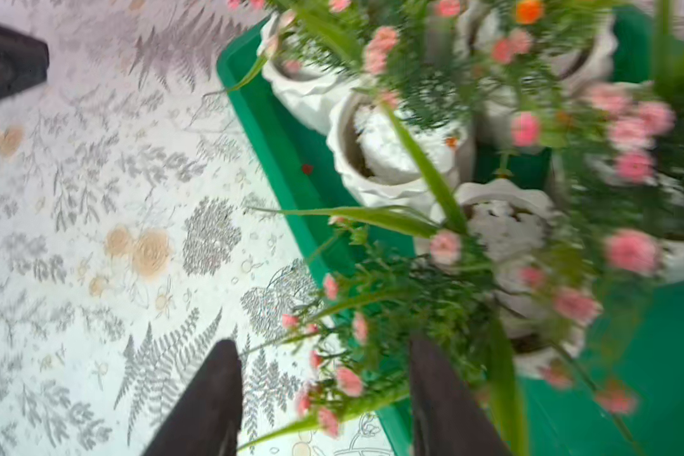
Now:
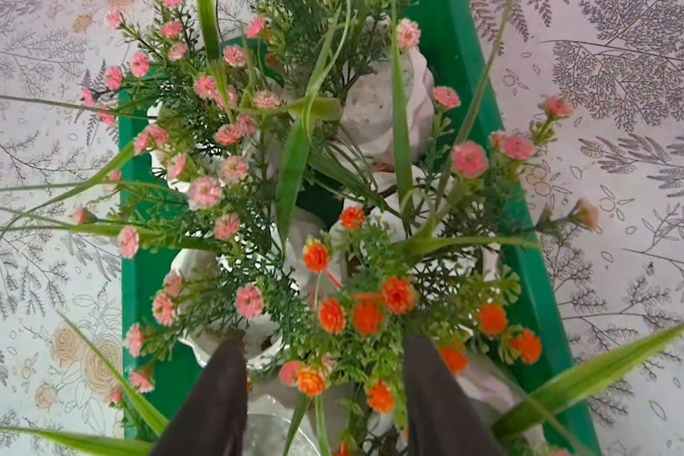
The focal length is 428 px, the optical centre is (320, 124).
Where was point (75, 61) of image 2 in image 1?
[130, 30]
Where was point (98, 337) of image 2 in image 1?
[146, 229]
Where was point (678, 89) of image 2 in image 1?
out of view
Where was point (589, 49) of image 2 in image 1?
out of view
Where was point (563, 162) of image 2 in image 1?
hidden
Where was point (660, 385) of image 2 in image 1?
hidden
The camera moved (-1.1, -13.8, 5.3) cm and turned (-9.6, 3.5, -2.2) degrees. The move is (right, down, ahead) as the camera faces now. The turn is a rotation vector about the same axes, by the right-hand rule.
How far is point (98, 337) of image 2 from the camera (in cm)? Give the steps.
Same point in image 1: (146, 229)
Lens distortion: small, but non-square pixels can throw off triangulation
Estimated depth ≈ 33.7 cm
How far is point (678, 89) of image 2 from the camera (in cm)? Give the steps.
Same point in image 1: out of view, so can't triangulate
Estimated depth ≈ 27.3 cm
